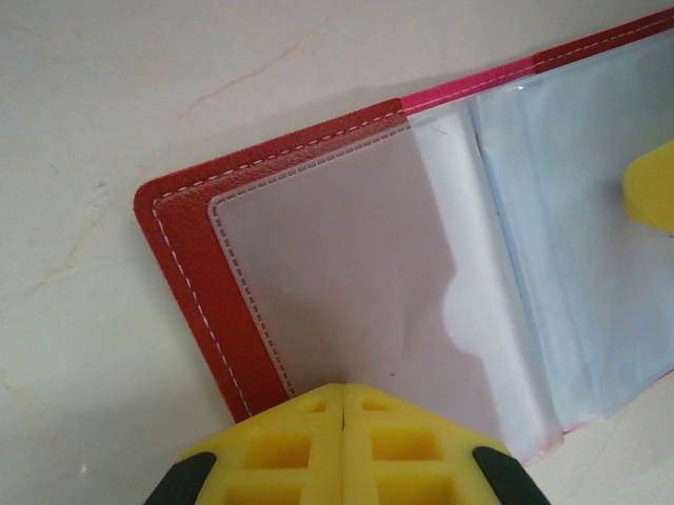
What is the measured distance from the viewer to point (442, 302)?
10.2 cm

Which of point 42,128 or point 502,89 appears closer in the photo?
point 42,128

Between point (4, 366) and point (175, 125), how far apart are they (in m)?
0.056

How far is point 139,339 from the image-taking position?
8.4cm

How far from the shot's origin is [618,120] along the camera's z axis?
11.4 centimetres

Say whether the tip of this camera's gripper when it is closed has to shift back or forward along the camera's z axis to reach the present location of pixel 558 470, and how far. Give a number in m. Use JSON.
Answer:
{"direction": "forward", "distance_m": 0.030}

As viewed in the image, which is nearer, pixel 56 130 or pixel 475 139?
pixel 56 130

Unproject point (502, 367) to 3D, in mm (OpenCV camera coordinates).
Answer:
(44, 31, 110)

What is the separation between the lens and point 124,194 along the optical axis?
0.264ft

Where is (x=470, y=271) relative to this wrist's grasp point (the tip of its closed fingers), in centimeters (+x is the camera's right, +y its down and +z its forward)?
(3.2, -3.0, 1.0)

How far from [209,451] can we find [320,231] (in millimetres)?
47

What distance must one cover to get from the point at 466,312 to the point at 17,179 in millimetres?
100

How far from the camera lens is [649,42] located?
0.381ft

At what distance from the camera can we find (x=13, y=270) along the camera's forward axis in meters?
0.076

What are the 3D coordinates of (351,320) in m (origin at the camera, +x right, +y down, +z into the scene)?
(0.003, 0.016, 0.095)

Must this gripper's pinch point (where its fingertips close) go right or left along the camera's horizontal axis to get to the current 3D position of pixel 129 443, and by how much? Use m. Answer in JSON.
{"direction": "left", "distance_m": 0.045}

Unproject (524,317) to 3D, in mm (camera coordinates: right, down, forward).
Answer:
(50, 18, 111)

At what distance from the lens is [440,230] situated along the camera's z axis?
99mm

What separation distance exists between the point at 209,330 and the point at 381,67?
7.0cm

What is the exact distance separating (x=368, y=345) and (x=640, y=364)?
93mm

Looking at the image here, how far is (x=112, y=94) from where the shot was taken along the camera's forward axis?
78 mm

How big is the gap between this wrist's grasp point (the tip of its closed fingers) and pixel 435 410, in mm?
26

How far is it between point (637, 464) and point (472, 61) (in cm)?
13.7

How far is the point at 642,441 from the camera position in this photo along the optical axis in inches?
5.26
